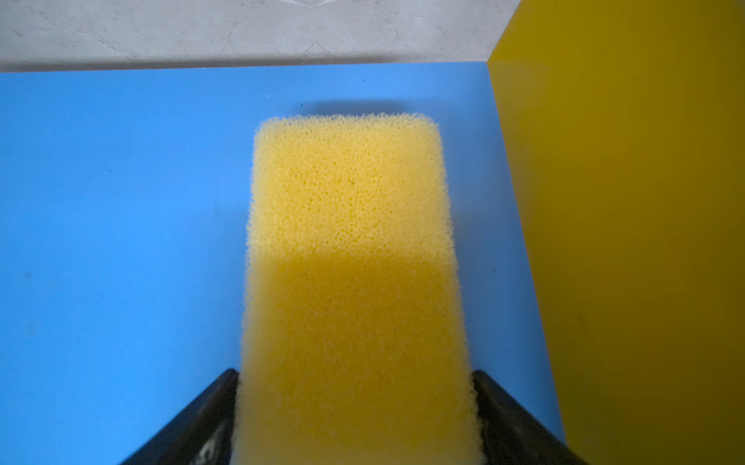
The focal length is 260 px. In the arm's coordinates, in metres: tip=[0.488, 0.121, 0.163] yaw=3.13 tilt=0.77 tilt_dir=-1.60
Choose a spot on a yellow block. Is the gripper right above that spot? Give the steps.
Yellow block: pixel (619, 80)
Spot straight below the gripper: (360, 377)
Offset right in the picture ≈ 0.071 m
Offset up in the picture ≈ 0.081 m
Picture right, in the arm's axes = (cos(yaw), sin(yaw)) = (cos(3.13), sin(3.13)) = (-1.000, 0.012)
Picture up, in the arm's axes = (-sin(yaw), cos(yaw)) = (-0.012, -1.000)
Move = offset right × picture right + offset up × picture up = 0.071 × (-1.000, 0.012) + 0.081 × (-0.012, -1.000) = (-0.072, -0.080) m
Goal = tip + move = (0.488, 0.121) + (-0.072, -0.080) = (0.416, 0.041) m
Length of the move = √((-0.072)² + (-0.080)²) = 0.108 m
Lined up (within 0.02 m)? 0.108 ≥ 0.02, so no
